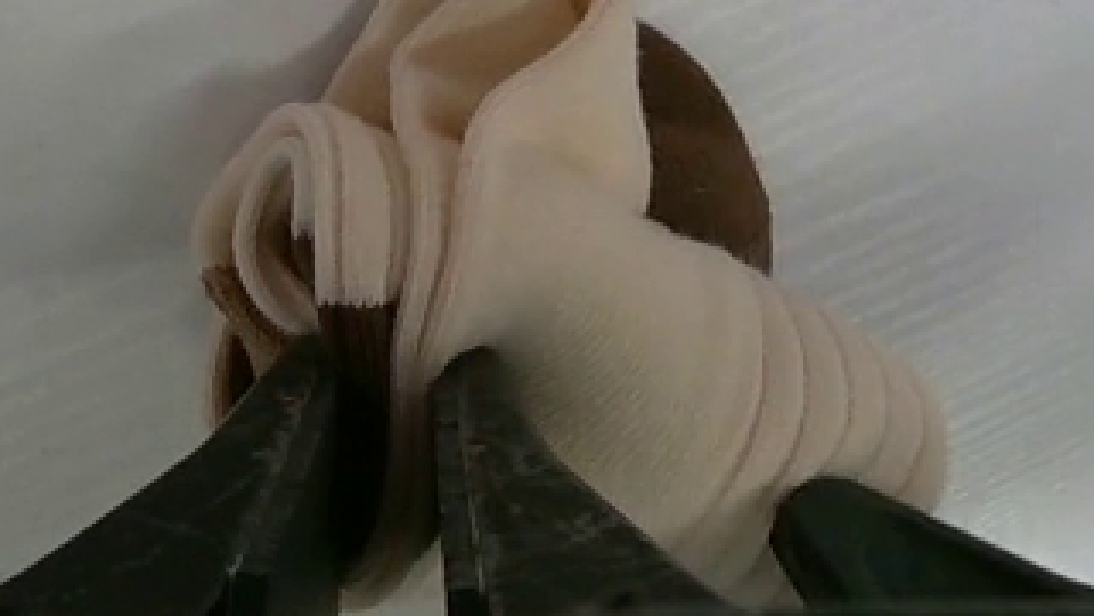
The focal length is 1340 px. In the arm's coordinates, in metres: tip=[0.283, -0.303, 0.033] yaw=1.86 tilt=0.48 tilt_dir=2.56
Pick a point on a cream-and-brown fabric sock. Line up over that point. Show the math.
Cream-and-brown fabric sock: at (521, 179)
Where the gripper would land: (330, 257)
Error right in the picture ≈ 0.012 m
Error up in the picture ≈ 0.023 m
Picture right, in the arm's axes = (cos(yaw), sin(yaw)) = (cos(1.86), sin(1.86)) = (-0.285, 0.958)
Picture up, in the arm's axes = (-sin(yaw), cos(yaw)) = (-0.958, -0.285)
Move = error right · picture right + error up · picture up = 0.012 · (-0.285, 0.958) + 0.023 · (-0.958, -0.285) = (-0.025, 0.005) m
New position = tip + move = (0.283, -0.303) + (-0.025, 0.005) = (0.258, -0.298) m
Distance to move = √((-0.025)² + 0.005²) = 0.025 m
Lined up to begin with (within 0.02 m)? 0.025 ≥ 0.02, so no
